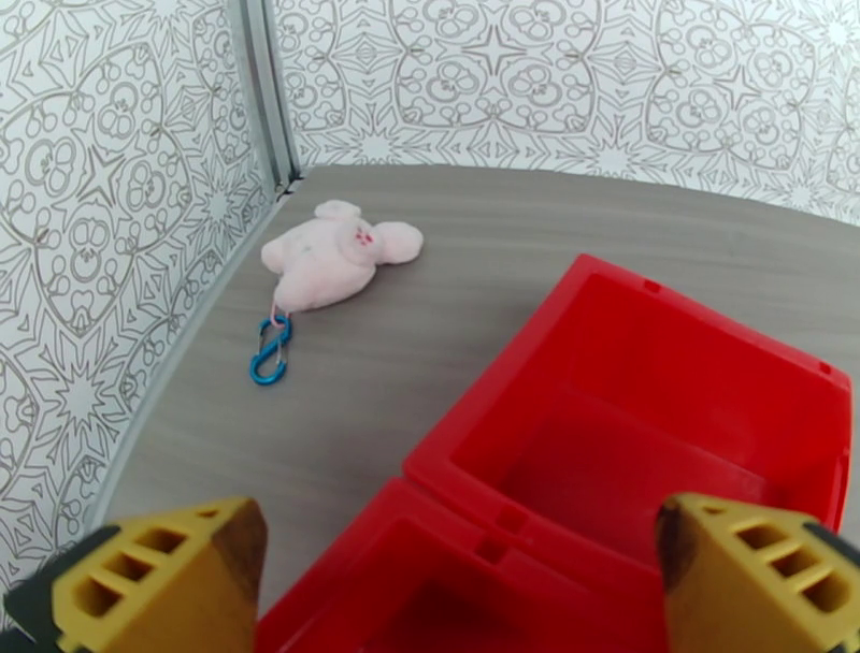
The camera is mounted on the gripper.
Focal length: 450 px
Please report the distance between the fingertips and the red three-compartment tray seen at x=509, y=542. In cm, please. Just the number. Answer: 2.4
